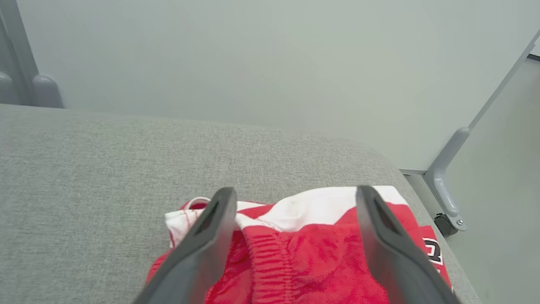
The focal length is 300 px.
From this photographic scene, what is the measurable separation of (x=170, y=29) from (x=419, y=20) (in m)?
0.45

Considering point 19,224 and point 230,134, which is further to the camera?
point 230,134

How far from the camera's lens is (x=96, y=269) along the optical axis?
0.19 metres

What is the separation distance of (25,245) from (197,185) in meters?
0.12

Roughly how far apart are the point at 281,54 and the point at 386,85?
0.24m

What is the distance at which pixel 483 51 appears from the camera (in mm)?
611

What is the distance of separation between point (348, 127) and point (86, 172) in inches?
23.37

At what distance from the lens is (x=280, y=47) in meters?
0.58

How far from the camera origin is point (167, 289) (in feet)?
0.22

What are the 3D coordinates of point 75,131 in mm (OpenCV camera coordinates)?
(-185, -19, 288)

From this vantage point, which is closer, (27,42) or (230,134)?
(230,134)

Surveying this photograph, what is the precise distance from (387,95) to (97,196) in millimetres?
603

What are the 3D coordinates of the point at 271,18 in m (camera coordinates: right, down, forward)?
(0.001, -0.236, 0.545)

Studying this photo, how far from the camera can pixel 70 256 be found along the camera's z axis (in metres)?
0.19

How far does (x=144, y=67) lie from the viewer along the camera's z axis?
1.885ft

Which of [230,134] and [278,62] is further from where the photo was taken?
[278,62]

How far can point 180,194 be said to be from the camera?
25.2cm

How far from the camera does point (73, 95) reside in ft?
1.97

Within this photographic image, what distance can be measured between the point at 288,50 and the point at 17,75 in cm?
50.0

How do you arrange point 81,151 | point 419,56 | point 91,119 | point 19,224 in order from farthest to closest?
point 419,56 > point 91,119 > point 81,151 > point 19,224

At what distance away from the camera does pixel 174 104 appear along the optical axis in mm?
633

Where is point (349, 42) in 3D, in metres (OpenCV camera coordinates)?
(0.150, -0.207, 0.575)

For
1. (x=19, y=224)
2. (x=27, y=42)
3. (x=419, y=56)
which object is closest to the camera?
(x=19, y=224)
